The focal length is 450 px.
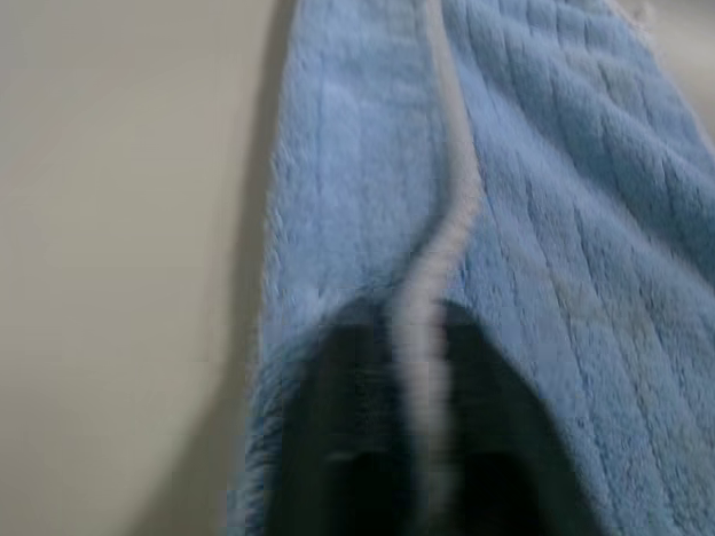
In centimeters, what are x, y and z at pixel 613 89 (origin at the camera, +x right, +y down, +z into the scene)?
(9.3, -6.5, 16.4)

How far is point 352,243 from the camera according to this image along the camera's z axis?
0.11m

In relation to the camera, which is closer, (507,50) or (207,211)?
(207,211)

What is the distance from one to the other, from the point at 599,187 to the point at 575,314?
51mm

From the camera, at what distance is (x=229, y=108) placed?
139 millimetres

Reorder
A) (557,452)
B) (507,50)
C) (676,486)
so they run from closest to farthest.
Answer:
(557,452), (676,486), (507,50)

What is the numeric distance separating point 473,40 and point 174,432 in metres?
0.16

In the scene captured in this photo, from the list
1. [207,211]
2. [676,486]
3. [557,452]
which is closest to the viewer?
[557,452]

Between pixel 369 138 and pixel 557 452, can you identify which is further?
pixel 369 138

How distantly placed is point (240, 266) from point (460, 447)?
0.214 ft

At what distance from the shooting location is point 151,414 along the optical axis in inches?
3.42

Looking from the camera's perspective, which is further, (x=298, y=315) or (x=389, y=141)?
(x=389, y=141)

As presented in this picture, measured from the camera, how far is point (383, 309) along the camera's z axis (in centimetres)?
8.8

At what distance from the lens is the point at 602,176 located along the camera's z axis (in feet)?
0.46

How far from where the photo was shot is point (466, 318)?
8.0 cm

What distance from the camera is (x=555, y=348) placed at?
3.98 inches

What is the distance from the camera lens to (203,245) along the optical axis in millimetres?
109

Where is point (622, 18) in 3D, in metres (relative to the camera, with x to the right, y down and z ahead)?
(0.115, -0.108, 0.194)

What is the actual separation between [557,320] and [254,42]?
0.455 feet

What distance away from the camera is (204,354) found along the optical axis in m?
0.09

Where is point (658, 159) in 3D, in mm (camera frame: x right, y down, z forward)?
(93, -34, 140)

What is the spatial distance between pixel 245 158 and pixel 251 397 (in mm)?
68

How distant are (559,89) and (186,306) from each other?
0.14 m
